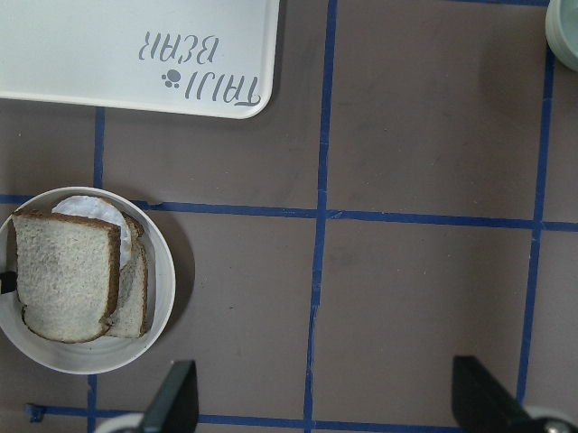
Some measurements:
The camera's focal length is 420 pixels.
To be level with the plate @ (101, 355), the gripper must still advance 0.29 metres.
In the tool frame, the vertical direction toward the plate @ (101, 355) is down.
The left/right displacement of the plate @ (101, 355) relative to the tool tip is 0.22 metres to the left.
